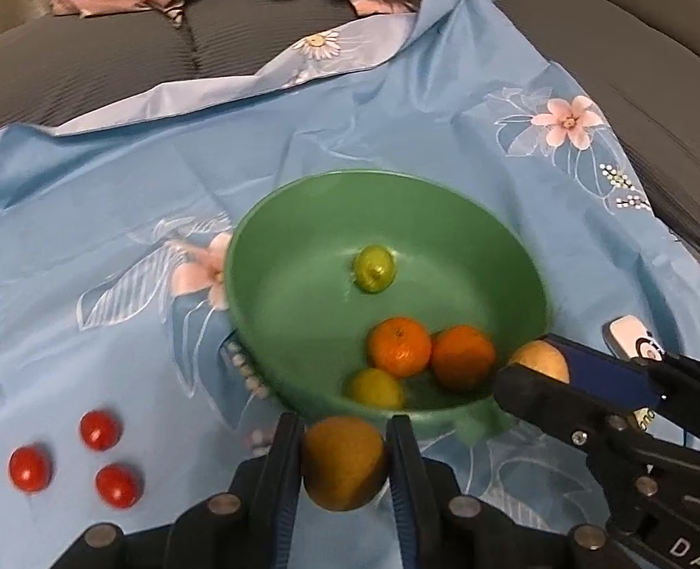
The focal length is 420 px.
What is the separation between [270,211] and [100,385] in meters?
0.17

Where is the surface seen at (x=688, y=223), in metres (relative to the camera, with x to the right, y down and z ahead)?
(0.564, -0.119, 0.515)

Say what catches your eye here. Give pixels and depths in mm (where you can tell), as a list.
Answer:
- blue flowered cloth (79, 220): 363 mm
- yellow-green fruit (374, 390): 239 mm
- green bowl (282, 260): 304 mm
- brownish-yellow round fruit (344, 470): 97 mm
- green fruit (374, 268): 311 mm
- grey sofa (686, 85)

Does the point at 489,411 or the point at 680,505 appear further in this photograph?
the point at 489,411

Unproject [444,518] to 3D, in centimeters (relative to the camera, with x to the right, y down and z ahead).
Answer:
(1.9, 4.5, 7.0)

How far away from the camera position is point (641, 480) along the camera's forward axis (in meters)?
0.08

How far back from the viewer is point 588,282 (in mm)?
385

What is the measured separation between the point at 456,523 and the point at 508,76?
2.333ft

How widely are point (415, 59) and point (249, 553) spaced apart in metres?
0.68

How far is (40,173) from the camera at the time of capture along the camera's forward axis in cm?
38.9

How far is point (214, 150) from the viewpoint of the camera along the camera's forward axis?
1.478ft

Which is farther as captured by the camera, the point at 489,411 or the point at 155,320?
the point at 155,320

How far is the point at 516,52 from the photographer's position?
59.0cm

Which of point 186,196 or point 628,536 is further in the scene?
point 186,196

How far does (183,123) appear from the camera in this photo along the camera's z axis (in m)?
0.49

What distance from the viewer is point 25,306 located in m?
0.27

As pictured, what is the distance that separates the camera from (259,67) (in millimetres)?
528

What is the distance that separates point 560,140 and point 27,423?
2.350 ft
